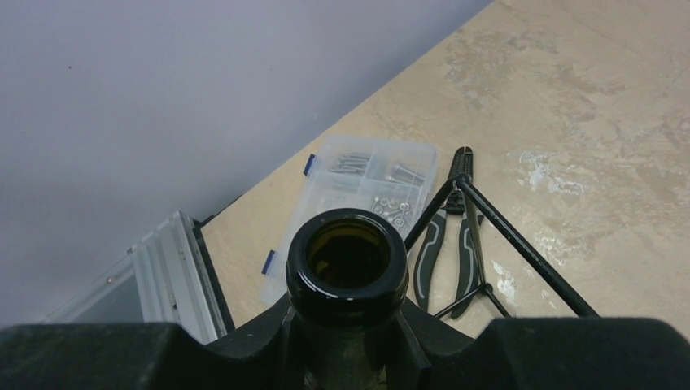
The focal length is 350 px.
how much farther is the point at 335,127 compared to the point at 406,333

15.3 in

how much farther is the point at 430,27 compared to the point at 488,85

3.0 in

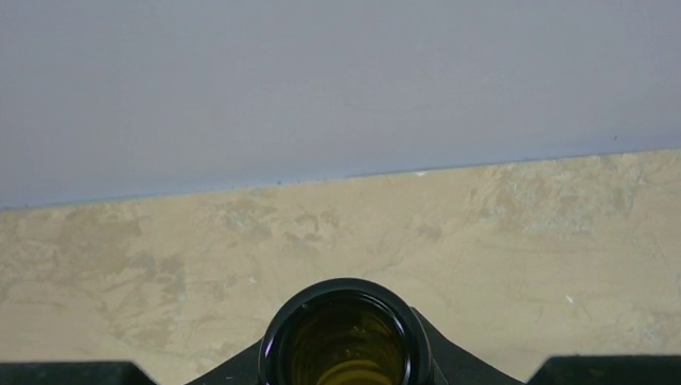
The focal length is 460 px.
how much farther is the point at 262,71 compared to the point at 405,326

12.0 in

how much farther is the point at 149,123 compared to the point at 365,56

3.4 in

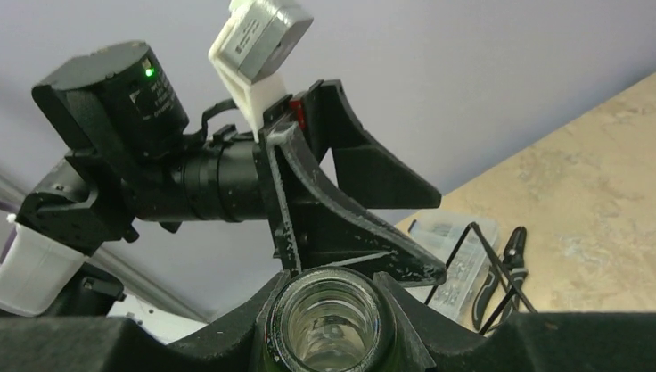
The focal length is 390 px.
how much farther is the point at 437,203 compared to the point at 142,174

2.1 in

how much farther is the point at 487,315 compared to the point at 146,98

12.1 in

